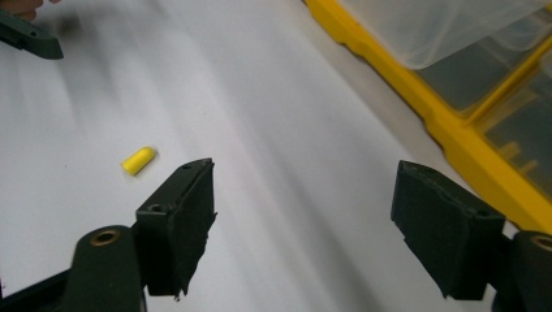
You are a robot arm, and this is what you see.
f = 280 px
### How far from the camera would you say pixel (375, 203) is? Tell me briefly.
The scene depth at pixel (375, 203) is 0.200 meters.

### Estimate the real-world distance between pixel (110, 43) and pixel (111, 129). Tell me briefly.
The distance separating pixel (110, 43) and pixel (111, 129) is roughly 0.107 meters.

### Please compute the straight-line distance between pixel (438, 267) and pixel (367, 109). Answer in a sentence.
A straight line from pixel (438, 267) to pixel (367, 109) would be 0.175 meters long.

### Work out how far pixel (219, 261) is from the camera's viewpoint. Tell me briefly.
The picture puts pixel (219, 261) at a depth of 0.188 meters.

